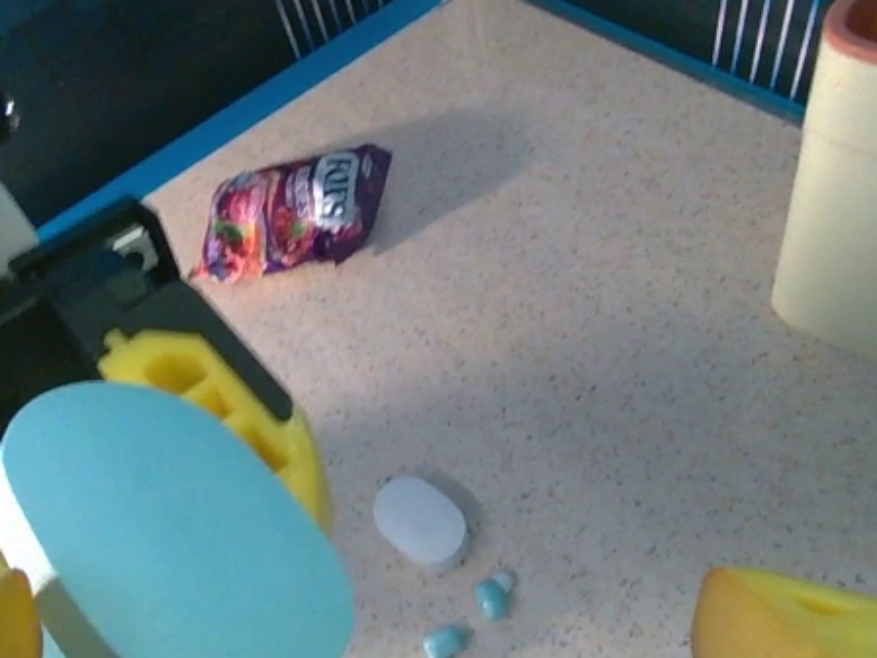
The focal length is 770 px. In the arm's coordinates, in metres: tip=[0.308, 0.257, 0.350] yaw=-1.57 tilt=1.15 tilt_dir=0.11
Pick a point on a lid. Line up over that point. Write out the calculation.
Lid: pixel (167, 553)
Where the gripper would land: below the picture
Gap right in the picture ≈ -0.027 m
Gap up in the picture ≈ 0.010 m
Picture right, in the arm's axes = (cos(yaw), sin(yaw)) = (cos(-1.57), sin(-1.57)) = (0.001, -1.000)
Picture up, in the arm's axes = (-sin(yaw), cos(yaw)) = (1.000, 0.001)
Move = gap right × picture right + gap up × picture up = -0.027 × (0.001, -1.000) + 0.010 × (1.000, 0.001) = (0.010, 0.027) m
Target = tip + move = (0.308, 0.257) + (0.010, 0.027) = (0.318, 0.284) m
Length of the move = √(0.010² + 0.027²) = 0.029 m
Already lined up (within 0.02 m)? 0.029 ≥ 0.02, so no
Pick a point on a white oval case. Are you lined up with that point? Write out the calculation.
White oval case: pixel (419, 519)
Where the gripper would land: below the picture
Gap right in the picture ≈ -0.042 m
Gap up in the picture ≈ 0.157 m
Picture right, in the arm's axes = (cos(yaw), sin(yaw)) = (cos(-1.57), sin(-1.57)) = (0.001, -1.000)
Picture up, in the arm's axes = (-sin(yaw), cos(yaw)) = (1.000, 0.001)
Move = gap right × picture right + gap up × picture up = -0.042 × (0.001, -1.000) + 0.157 × (1.000, 0.001) = (0.157, 0.042) m
Target = tip + move = (0.308, 0.257) + (0.157, 0.042) = (0.465, 0.299) m
Length of the move = √(0.157² + 0.042²) = 0.163 m
Lined up (within 0.02 m)? 0.163 ≥ 0.02, so no
